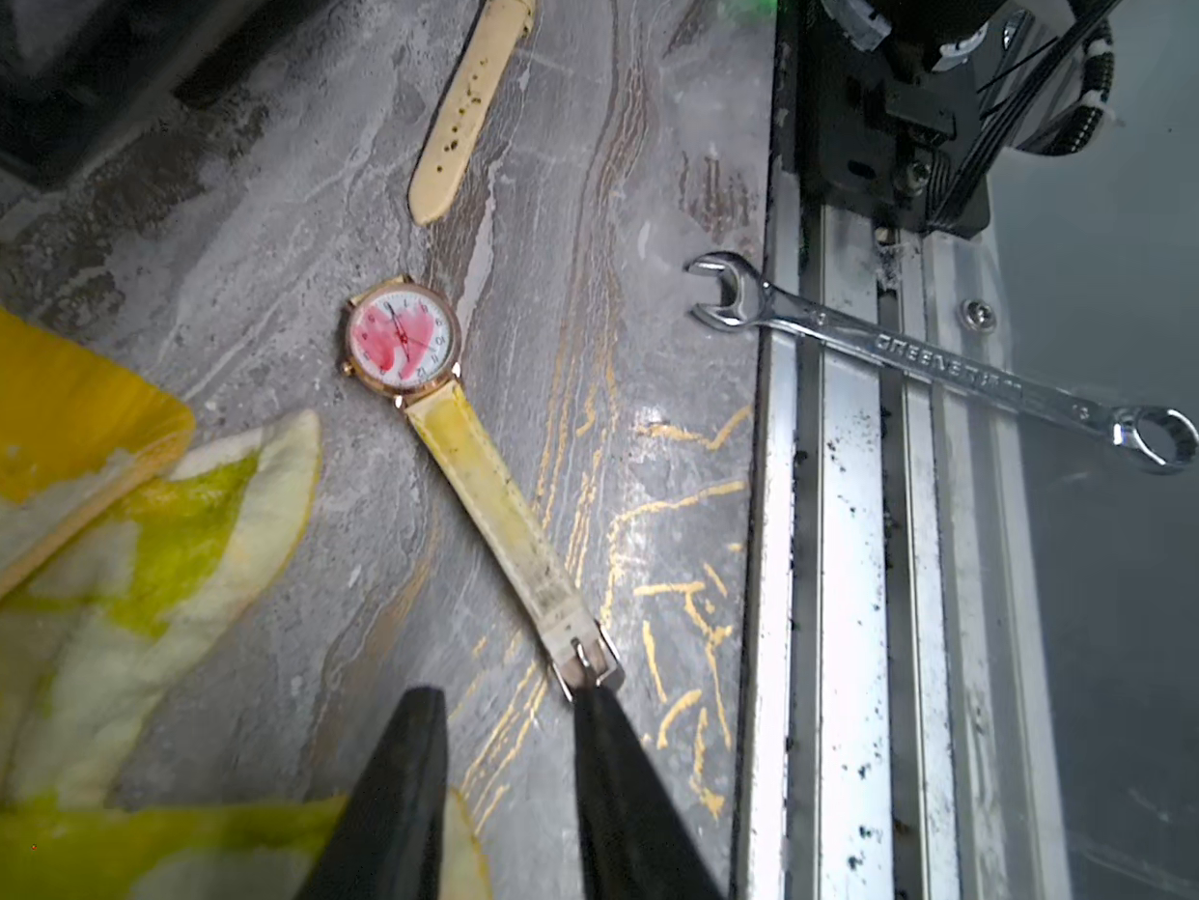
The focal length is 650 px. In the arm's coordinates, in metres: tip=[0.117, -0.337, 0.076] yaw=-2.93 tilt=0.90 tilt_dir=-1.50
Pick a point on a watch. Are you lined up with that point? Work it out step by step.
Watch: at (404, 334)
Spot straight below the gripper: (470, 701)
Offset right in the picture: about -0.022 m
Offset up in the picture: about 0.088 m
Picture right, in the arm's axes = (cos(yaw), sin(yaw)) = (cos(-2.93), sin(-2.93)) = (-0.978, -0.210)
Picture up, in the arm's axes = (-sin(yaw), cos(yaw)) = (0.210, -0.978)
Move = offset right * picture right + offset up * picture up = -0.022 * (-0.978, -0.210) + 0.088 * (0.210, -0.978) = (0.040, -0.081) m
Goal = tip + move = (0.117, -0.337) + (0.040, -0.081) = (0.157, -0.418) m
Length of the move = sqrt(0.040^2 + (-0.081)^2) = 0.090 m
Lined up (within 0.02 m)? 0.090 >= 0.02, so no
